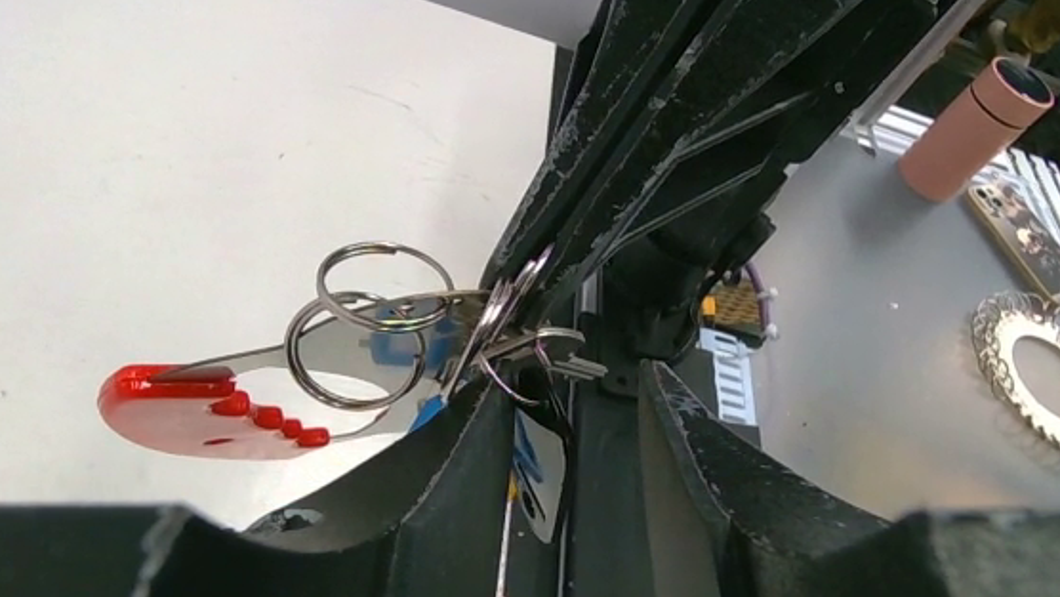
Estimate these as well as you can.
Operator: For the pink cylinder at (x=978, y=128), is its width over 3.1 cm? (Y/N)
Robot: Y
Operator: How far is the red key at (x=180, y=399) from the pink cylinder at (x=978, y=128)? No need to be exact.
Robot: Straight line: 72 cm.
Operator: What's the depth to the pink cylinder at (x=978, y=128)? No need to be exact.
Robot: The pink cylinder at (x=978, y=128) sits about 68 cm away.
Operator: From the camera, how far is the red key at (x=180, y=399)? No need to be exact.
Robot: Close to 15 cm.
